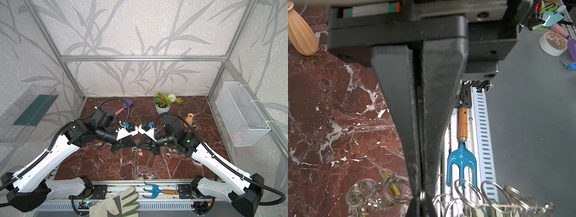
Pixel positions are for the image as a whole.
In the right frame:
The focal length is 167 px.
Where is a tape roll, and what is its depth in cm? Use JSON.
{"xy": [552, 43], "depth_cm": 61.6}
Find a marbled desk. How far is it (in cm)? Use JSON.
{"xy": [288, 117], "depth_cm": 40.1}
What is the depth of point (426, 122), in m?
0.084
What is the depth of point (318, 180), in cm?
35.7
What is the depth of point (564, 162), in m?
0.454
